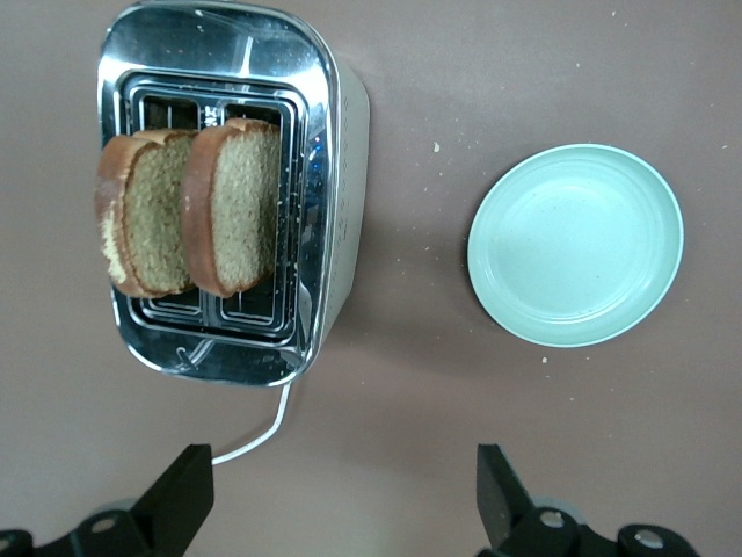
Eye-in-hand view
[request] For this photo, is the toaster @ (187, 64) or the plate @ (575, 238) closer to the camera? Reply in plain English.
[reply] Between the toaster @ (187, 64) and the plate @ (575, 238), the one closer to the camera is the toaster.
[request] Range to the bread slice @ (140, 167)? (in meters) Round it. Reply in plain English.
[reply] From the lens, the bread slice @ (140, 167) is about 0.25 m away.
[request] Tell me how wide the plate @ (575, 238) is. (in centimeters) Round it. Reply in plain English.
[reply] The real width of the plate @ (575, 238) is roughly 20 cm.
